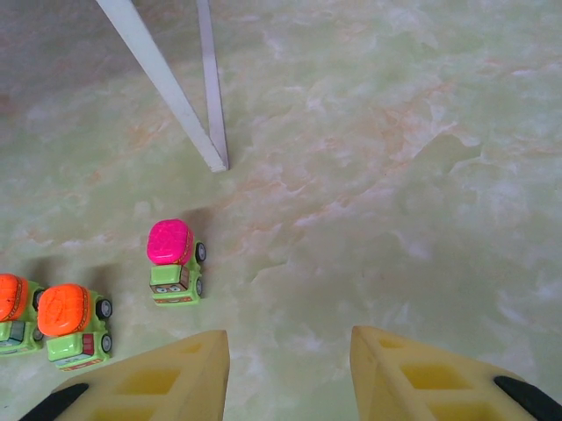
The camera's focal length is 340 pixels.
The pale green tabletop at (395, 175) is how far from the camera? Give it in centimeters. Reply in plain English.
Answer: Approximately 24.3 cm.
